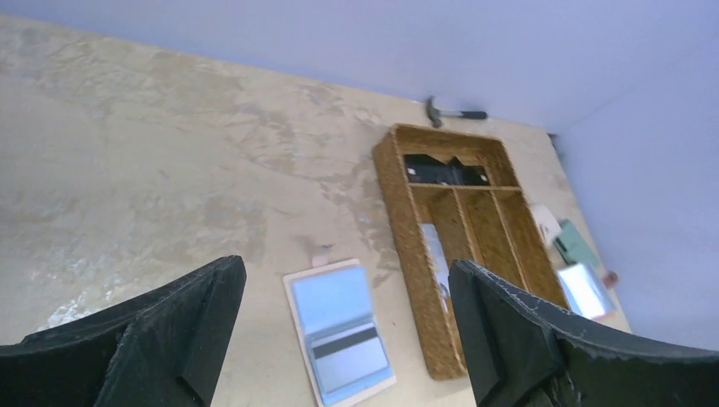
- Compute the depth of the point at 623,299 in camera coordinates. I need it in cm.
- Roughly 78.1 centimeters.
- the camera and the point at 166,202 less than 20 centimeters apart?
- no
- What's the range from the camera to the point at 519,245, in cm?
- 63.5 centimeters from the camera.
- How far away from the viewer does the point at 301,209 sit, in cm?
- Maybe 48.0 centimeters.
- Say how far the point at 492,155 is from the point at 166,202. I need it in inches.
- It's about 21.4 inches.
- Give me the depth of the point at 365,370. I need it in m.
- 0.423 meters or so.
